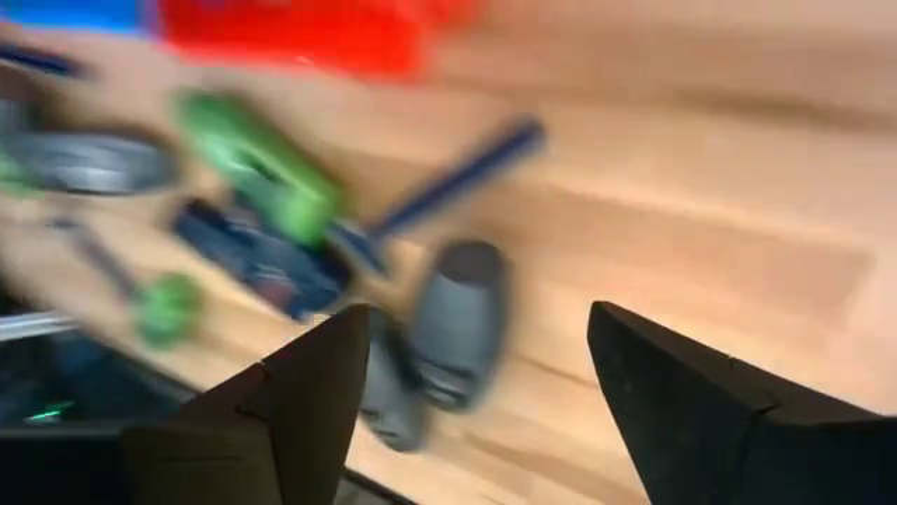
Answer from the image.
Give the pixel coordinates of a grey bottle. <456, 330>
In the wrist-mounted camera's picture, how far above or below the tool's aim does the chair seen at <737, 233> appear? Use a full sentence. I can't see the chair here.
